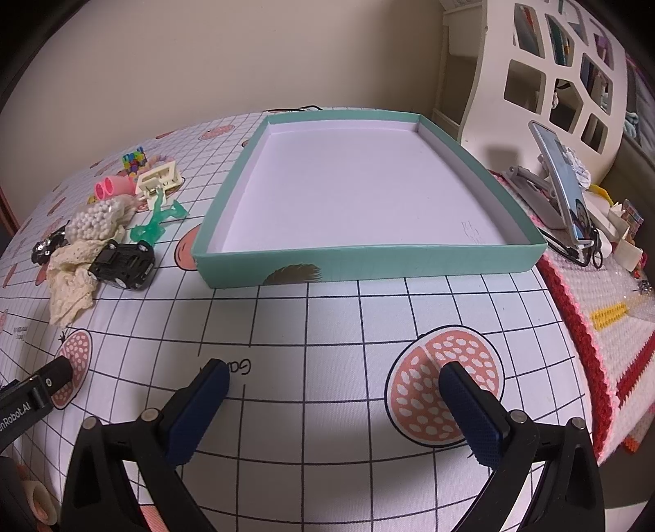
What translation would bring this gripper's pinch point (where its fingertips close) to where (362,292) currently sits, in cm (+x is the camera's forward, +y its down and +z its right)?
(1.6, -3.4, 1.6)

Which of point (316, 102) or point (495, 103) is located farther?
point (316, 102)

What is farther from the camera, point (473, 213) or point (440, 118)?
point (440, 118)

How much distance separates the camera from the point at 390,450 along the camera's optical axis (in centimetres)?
9.3

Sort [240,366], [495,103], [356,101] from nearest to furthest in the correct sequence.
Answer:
[240,366]
[495,103]
[356,101]

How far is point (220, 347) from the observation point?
0.403 ft

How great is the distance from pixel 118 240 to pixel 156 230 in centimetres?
4.4

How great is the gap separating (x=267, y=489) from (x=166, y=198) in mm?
276

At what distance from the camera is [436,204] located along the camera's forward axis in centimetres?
19.5

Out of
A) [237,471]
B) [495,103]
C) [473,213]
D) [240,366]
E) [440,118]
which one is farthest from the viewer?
[440,118]

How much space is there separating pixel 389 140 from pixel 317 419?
1.049ft

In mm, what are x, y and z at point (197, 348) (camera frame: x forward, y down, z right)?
(121, 33, -74)

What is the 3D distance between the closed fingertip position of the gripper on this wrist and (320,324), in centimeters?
1.9

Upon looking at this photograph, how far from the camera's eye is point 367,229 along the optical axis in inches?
6.83

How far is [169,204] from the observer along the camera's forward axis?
0.211 metres

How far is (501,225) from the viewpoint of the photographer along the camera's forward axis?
0.175 meters

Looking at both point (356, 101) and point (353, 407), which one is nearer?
point (353, 407)

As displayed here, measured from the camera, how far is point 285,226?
176 mm

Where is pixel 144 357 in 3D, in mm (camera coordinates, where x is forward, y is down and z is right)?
(115, 41, -111)

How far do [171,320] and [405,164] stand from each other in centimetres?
25.7

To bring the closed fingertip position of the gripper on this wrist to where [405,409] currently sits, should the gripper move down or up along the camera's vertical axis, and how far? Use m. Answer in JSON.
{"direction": "down", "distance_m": 0.020}

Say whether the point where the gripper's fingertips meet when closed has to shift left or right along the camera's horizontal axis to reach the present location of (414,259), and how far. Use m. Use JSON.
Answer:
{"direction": "right", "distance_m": 0.046}

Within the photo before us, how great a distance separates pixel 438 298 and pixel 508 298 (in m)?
0.057

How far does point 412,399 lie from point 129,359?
16.2cm

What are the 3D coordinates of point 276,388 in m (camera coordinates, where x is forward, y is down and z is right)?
(0.111, 0.048, -0.027)

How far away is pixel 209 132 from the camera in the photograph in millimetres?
360

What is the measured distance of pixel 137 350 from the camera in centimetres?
11.7
